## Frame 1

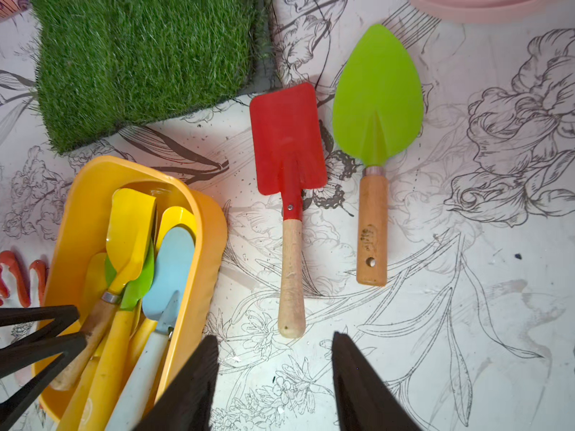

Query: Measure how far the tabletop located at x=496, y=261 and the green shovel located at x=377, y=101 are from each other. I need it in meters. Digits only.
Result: 0.147
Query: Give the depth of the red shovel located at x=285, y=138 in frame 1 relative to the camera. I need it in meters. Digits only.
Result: 0.226
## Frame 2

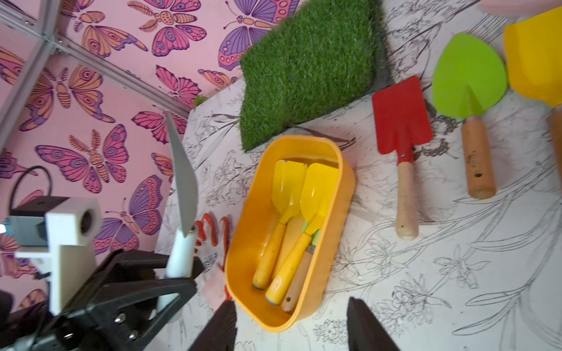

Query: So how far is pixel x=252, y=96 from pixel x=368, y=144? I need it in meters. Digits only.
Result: 0.320
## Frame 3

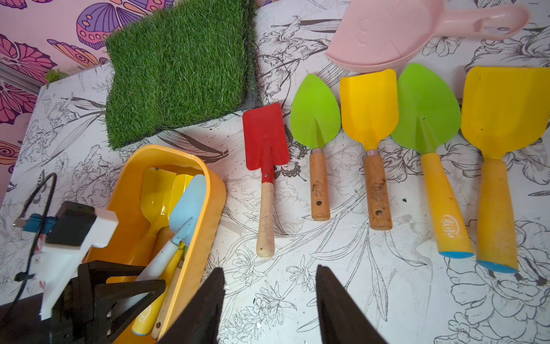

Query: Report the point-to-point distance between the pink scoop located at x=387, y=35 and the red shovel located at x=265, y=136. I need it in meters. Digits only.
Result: 0.225
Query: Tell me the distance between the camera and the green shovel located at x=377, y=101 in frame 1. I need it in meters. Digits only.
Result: 0.207
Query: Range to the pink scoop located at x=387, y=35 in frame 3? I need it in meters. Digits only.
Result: 0.281
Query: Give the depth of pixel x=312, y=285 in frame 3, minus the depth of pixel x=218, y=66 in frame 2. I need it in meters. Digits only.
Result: -0.471
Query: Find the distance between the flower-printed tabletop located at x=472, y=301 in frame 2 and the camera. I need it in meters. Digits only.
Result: 0.219
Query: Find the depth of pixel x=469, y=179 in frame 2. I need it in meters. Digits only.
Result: 0.224
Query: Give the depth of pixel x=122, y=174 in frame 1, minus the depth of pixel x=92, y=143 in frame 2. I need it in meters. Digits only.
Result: -0.488
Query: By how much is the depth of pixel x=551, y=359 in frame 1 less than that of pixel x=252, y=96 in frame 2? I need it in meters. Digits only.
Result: 0.383
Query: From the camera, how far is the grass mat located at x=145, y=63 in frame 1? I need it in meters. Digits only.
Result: 0.260
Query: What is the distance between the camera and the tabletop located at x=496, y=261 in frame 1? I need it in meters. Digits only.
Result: 0.190
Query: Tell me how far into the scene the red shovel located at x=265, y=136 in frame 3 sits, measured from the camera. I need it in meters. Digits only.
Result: 0.294
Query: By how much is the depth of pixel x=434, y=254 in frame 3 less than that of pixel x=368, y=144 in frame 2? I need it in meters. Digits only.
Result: 0.137
